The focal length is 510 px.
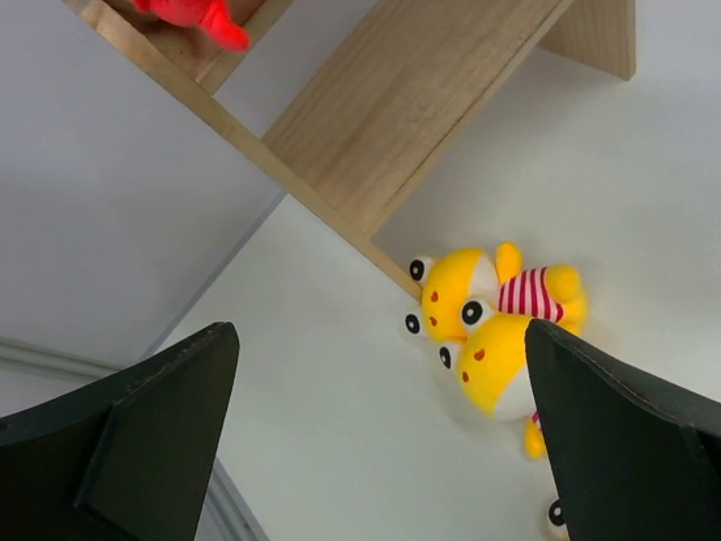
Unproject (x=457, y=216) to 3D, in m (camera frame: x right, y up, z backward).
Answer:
(0.129, 0.072, -0.675)

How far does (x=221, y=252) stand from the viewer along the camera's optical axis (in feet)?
2.783

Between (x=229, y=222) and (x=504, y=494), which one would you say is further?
(x=229, y=222)

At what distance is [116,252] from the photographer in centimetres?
73.1

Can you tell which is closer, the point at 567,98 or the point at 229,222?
the point at 567,98

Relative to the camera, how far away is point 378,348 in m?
0.660

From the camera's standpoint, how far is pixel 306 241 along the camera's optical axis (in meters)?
0.781

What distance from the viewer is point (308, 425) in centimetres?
66.8

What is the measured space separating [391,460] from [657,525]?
0.555 metres

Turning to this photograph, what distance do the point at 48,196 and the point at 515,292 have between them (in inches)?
22.27

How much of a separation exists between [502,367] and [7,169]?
0.584m

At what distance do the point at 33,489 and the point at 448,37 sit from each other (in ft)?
1.729

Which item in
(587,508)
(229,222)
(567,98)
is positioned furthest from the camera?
(229,222)

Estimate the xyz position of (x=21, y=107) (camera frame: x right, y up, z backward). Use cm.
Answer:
(-37.0, 17.8, -56.2)

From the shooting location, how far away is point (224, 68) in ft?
0.984

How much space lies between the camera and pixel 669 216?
550mm

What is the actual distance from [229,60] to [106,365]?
2.231 ft

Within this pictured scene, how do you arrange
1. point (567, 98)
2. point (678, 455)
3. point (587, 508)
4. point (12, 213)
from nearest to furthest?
point (678, 455) < point (587, 508) < point (12, 213) < point (567, 98)

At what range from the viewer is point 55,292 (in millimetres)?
706

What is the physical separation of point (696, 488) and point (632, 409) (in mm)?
18

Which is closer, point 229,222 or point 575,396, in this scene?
point 575,396

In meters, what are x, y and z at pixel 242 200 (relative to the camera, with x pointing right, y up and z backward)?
(-0.188, 0.111, -0.818)

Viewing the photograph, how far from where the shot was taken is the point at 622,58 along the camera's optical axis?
1.983ft
